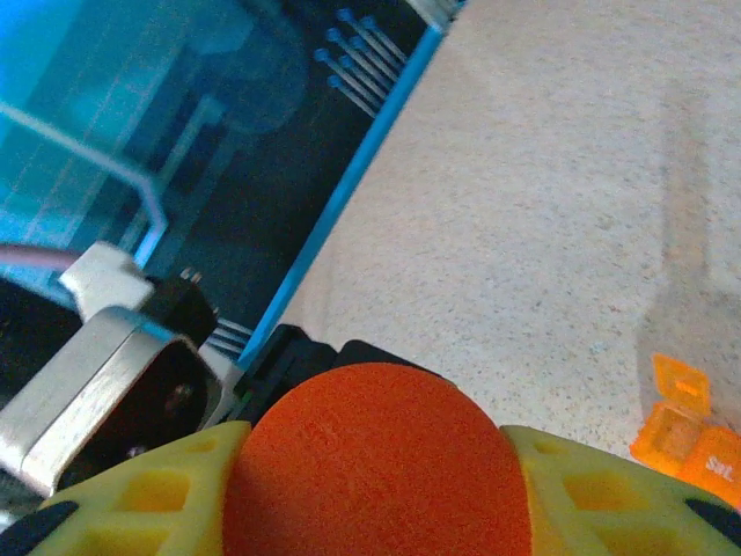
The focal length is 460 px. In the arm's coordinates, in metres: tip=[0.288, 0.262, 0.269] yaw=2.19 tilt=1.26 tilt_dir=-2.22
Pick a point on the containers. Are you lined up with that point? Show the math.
Containers: pixel (686, 426)
Going straight down, the gripper lands at: (378, 451)
Gap right in the image ≈ 0.018 m
Gap up in the image ≈ 0.067 m
Image right, in the arm's axes = (cos(yaw), sin(yaw)) = (cos(2.19), sin(2.19)) = (-0.580, 0.814)
Image up, in the arm's axes = (-sin(yaw), cos(yaw)) = (-0.814, -0.580)
Move = gap right × image right + gap up × image up = 0.018 × (-0.580, 0.814) + 0.067 × (-0.814, -0.580) = (-0.065, -0.024) m
Target = tip + move = (0.288, 0.262) + (-0.065, -0.024) = (0.223, 0.238) m
Distance to move = √((-0.065)² + (-0.024)²) = 0.069 m
Lined up (within 0.02 m)? 0.069 ≥ 0.02, so no
